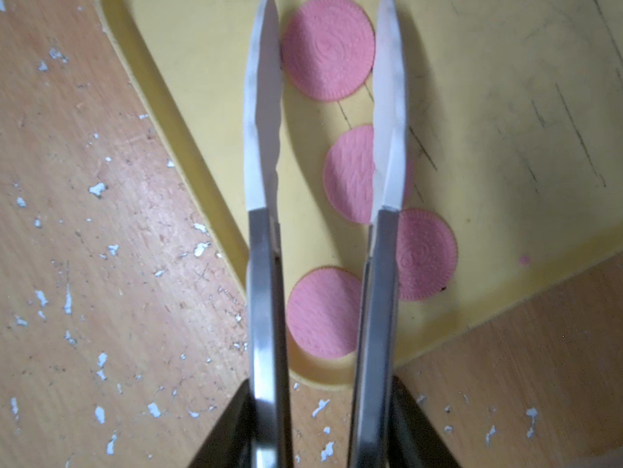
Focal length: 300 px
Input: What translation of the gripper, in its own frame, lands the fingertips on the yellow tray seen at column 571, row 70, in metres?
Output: Go 0.121 m right, 0.086 m up and 0.095 m forward.
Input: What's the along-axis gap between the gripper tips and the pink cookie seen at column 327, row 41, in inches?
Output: Still 3.8 in.
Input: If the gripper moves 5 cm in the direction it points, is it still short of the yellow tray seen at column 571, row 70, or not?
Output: Yes
